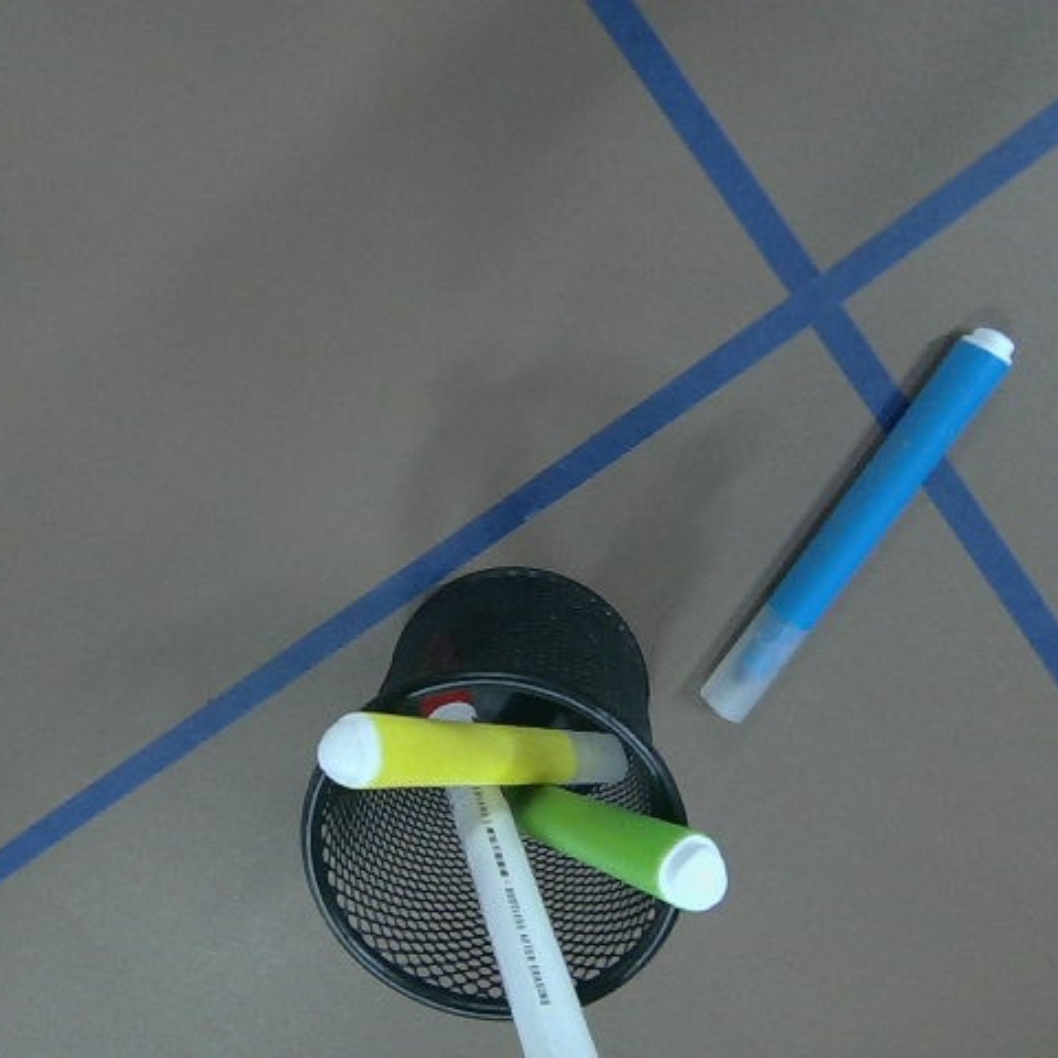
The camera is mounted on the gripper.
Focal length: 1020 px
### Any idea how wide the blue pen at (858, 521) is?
Probably around 1.5 cm.

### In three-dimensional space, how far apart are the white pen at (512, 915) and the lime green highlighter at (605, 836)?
About 2.8 cm apart.

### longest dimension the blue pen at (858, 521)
I'd put the blue pen at (858, 521) at 13.3 cm.

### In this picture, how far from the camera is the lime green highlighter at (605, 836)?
Roughly 23.0 cm.

